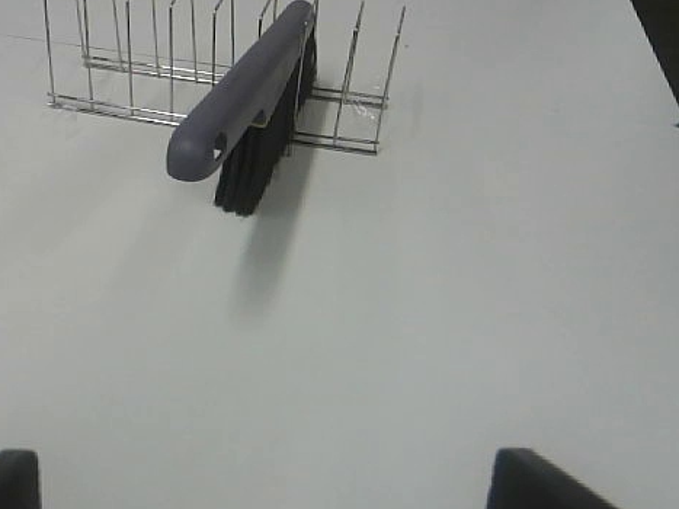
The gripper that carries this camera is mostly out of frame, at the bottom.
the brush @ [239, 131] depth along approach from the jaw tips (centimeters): 35.0
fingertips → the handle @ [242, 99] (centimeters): 36.5
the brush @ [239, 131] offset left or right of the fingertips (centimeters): left 0.8
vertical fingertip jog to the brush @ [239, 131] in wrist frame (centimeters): up 1.6
